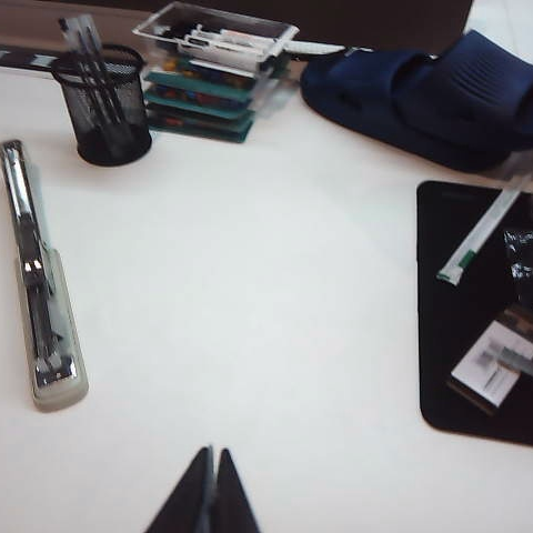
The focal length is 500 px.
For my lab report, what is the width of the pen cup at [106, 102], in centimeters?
Approx. 7.7 centimeters.
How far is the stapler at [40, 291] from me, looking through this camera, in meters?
Approx. 0.402 meters.
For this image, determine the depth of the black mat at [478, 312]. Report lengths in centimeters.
Approx. 42.8 centimeters.
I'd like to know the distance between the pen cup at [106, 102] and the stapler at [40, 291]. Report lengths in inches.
Approx. 8.4 inches.
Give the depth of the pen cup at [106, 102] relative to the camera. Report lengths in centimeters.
Approx. 50.8 centimeters.
